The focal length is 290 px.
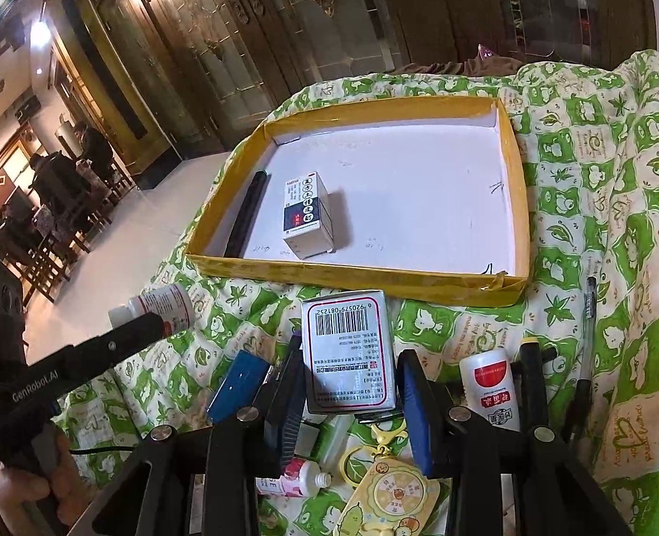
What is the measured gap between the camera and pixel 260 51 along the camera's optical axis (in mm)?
1188

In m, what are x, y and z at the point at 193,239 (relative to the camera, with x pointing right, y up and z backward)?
(-0.149, 0.032, -0.296)

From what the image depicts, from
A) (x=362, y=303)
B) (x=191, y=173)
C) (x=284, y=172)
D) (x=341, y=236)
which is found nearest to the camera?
(x=362, y=303)

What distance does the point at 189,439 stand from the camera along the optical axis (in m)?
0.065

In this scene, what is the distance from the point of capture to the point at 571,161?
0.684ft

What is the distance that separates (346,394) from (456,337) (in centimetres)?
11.5

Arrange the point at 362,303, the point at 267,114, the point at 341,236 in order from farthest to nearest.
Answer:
the point at 267,114 > the point at 341,236 > the point at 362,303

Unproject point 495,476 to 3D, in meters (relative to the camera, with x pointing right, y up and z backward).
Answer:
(0.036, -0.046, -0.045)

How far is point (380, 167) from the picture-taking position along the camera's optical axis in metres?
0.299

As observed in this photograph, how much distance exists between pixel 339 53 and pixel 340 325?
135.8cm

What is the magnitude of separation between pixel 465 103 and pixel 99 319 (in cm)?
206.1

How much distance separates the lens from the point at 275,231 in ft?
1.001

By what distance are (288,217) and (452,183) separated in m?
0.157

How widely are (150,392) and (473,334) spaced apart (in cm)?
30.3

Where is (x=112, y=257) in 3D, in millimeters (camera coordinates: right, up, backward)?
(-1735, 115, -1867)

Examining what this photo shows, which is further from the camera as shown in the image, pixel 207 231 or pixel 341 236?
pixel 207 231

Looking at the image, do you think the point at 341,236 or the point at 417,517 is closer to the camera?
the point at 417,517

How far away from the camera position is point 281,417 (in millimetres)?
74

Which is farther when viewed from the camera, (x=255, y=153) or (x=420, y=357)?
(x=255, y=153)

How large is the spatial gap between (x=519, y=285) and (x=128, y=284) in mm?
1906

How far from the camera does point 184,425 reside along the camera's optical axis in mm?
211

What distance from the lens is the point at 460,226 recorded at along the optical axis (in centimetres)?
22.9

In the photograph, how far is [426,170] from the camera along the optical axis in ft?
0.898
